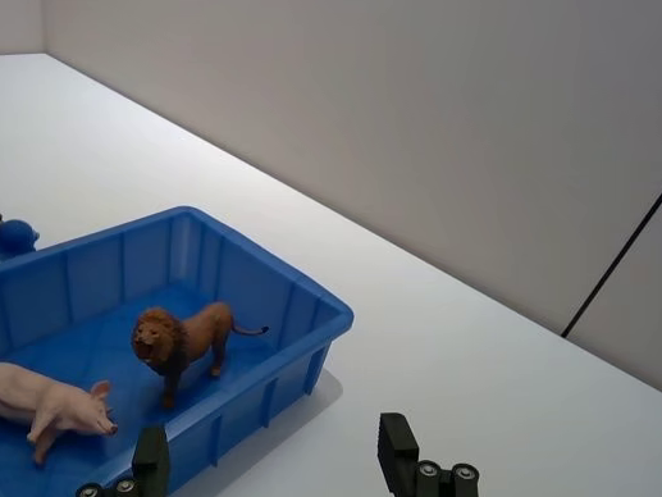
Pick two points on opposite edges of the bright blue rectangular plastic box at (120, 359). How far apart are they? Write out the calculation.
Physical size ≈ 17.9 cm
Edges: (39, 251), (203, 469)
Size in pixels = √((203 − 39)² + (469 − 251)²) = 273 px
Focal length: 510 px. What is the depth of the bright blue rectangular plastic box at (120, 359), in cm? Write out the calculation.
Distance from the camera = focal length × physical size / size in pixels = 510 × 17.9 / 273 = 33.4 cm
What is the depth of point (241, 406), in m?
0.298
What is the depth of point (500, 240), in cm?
50.2
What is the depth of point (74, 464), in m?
0.300
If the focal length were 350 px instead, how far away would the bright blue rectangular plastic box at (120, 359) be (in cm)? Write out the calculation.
Distance from the camera = focal length × physical size / size in pixels = 350 × 17.9 / 273 = 22.9 cm
